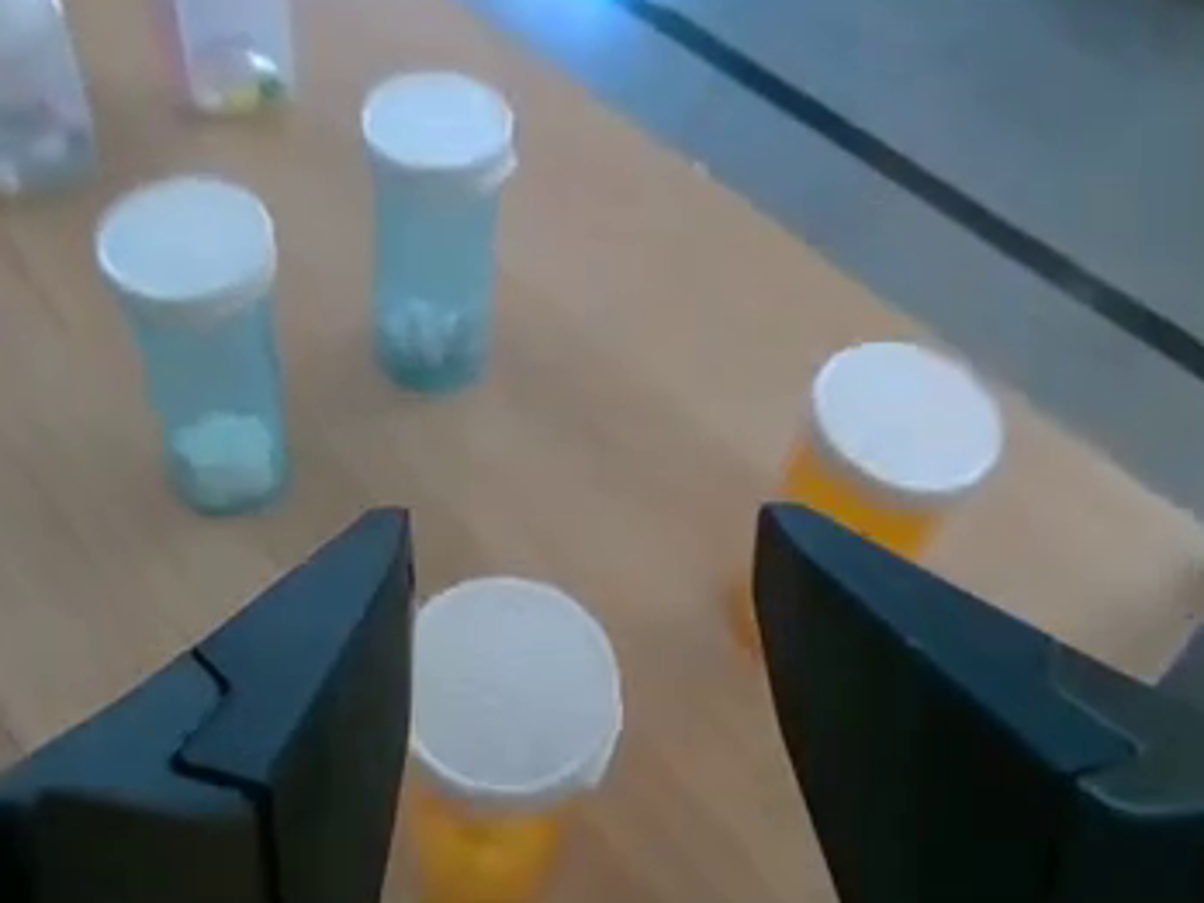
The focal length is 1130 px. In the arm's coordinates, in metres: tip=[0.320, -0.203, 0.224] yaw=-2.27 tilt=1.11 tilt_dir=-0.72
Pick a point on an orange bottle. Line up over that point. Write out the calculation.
Orange bottle: at (503, 738)
Where the gripper would land: (577, 668)
Offset right in the image ≈ -0.009 m
Offset up in the image ≈ -0.008 m
Image right, in the arm's axes = (cos(yaw), sin(yaw)) = (cos(-2.27), sin(-2.27)) = (-0.644, -0.765)
Image up, in the arm's axes = (-sin(yaw), cos(yaw)) = (0.765, -0.644)
Move = offset right * image right + offset up * image up = -0.009 * (-0.644, -0.765) + (-0.008) * (0.765, -0.644) = (0.000, 0.012) m
New position = tip + move = (0.320, -0.203) + (0.000, 0.012) = (0.320, -0.191) m
Distance to move = sqrt(0.000^2 + 0.012^2) = 0.012 m
Lined up before the move (within 0.02 m)? 0.012 < 0.02, so yes
